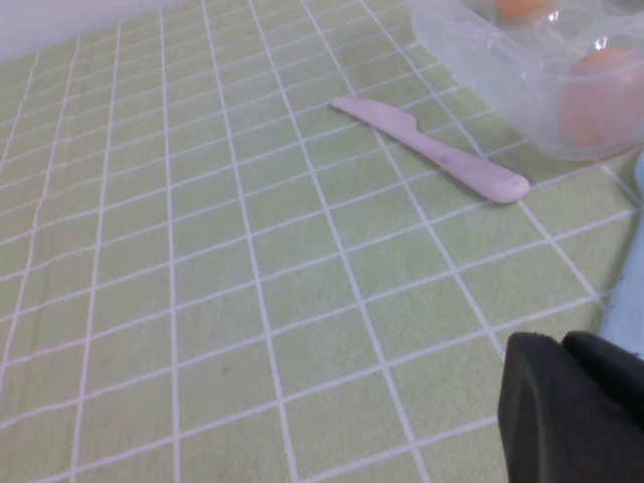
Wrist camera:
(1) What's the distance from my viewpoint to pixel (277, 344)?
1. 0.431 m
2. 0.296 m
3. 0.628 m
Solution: 2
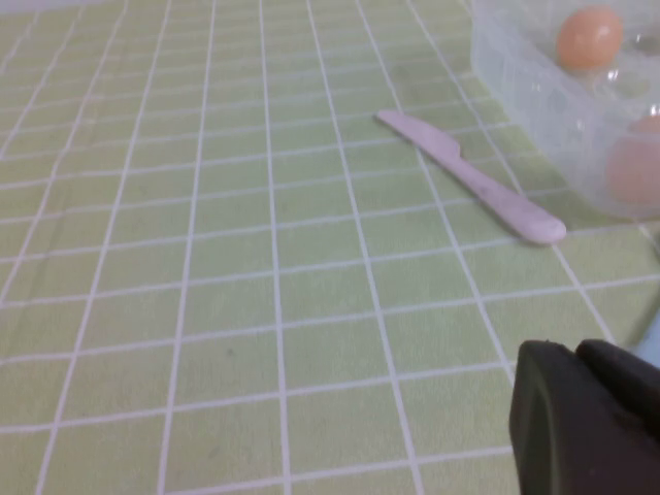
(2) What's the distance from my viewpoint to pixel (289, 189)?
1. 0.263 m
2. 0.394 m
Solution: 2
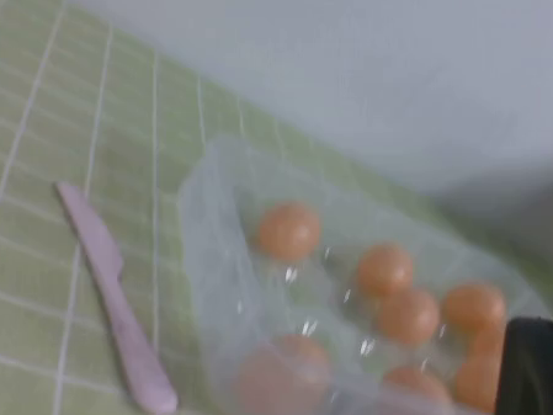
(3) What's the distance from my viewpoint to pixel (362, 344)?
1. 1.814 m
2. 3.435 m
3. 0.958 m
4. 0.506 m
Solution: 4
